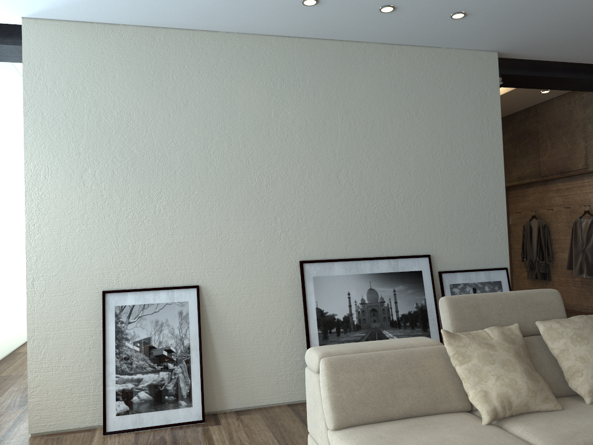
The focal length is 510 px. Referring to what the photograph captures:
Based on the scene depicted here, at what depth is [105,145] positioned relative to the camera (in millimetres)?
3840

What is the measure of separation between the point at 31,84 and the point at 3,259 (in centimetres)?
443

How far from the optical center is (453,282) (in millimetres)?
4514

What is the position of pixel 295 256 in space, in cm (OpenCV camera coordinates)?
(-1, 28, 418)

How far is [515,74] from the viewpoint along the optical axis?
17.0 feet

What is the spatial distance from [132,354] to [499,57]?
4.23 m

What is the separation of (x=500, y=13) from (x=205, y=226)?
2820mm

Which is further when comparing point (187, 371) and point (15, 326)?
point (15, 326)

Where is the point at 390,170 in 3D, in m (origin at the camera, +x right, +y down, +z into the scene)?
(0.81, -0.45, 4.44)

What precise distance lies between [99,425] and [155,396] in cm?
48

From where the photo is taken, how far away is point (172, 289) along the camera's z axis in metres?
3.89

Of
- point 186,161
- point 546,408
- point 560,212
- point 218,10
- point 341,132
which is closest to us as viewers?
point 546,408

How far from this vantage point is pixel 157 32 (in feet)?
13.1

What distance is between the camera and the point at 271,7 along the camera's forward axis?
12.2 feet

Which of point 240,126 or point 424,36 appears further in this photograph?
point 424,36

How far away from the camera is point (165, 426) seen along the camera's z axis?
367 centimetres

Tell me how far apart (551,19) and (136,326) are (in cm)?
403

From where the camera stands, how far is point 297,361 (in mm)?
4144

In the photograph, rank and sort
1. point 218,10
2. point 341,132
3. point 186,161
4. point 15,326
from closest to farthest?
point 218,10, point 186,161, point 341,132, point 15,326

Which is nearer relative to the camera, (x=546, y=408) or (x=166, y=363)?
(x=546, y=408)

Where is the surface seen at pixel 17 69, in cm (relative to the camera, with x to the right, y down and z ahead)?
(-402, -221, 741)

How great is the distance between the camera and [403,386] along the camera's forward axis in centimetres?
259

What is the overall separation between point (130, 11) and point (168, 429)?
9.85ft
